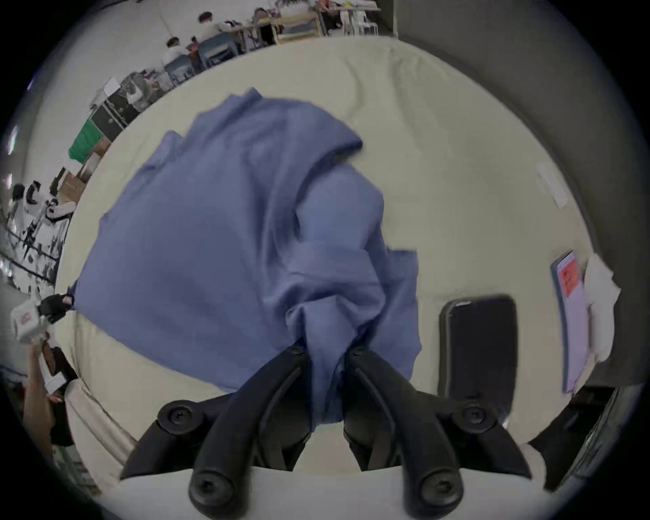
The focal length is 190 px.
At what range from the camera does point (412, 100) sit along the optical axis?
20.7cm

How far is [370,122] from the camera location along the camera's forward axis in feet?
0.65

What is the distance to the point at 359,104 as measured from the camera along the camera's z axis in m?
0.21

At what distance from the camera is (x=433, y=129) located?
0.19 m

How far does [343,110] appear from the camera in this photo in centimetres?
20.7

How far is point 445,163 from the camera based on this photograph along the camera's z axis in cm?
17.5

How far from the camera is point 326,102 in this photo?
0.708 feet

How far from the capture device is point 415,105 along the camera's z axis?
0.20m

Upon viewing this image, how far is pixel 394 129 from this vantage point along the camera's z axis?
192mm
